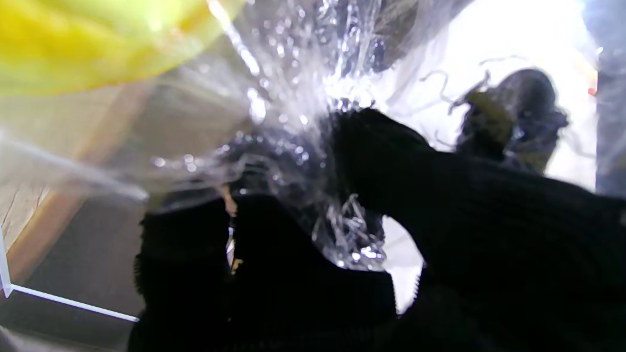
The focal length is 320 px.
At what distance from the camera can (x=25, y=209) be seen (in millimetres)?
339

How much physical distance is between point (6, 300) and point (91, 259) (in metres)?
0.080

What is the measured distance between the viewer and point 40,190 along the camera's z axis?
1.138 feet

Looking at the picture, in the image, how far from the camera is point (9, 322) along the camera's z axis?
356 mm

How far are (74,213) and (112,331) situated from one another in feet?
0.477

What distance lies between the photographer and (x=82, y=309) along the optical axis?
382 mm

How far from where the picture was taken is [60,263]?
387 mm

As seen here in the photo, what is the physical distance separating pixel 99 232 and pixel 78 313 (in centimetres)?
9.1

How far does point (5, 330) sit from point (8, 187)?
0.180 metres

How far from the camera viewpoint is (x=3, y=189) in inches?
10.79

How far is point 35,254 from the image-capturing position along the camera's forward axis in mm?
380

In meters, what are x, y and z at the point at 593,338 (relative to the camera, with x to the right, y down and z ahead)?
(0.042, 0.024, 0.045)

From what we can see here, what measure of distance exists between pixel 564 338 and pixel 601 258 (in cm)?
1.4

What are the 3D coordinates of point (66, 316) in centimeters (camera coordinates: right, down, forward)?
(-27.1, 15.5, 37.5)

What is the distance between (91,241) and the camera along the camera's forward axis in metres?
0.406

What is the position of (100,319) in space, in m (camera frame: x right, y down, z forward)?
(-0.241, 0.164, 0.385)

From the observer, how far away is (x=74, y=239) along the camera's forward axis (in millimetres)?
399
